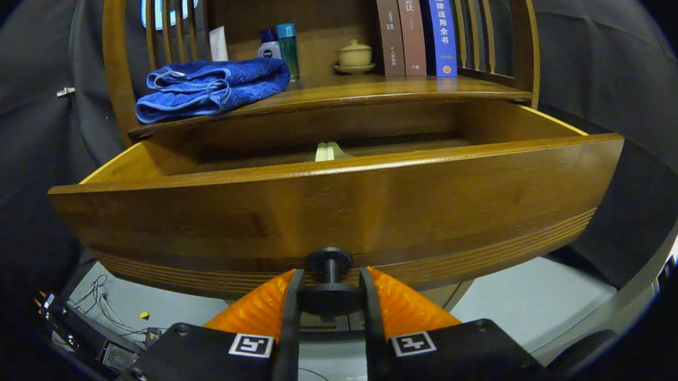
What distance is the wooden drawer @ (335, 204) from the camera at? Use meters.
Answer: 0.133
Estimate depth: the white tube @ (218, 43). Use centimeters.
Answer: 38.9
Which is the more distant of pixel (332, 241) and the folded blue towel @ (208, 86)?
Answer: folded blue towel @ (208, 86)
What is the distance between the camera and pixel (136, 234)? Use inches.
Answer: 5.8
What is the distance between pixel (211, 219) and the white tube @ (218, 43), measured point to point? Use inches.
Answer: 18.5
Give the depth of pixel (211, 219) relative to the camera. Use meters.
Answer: 0.137
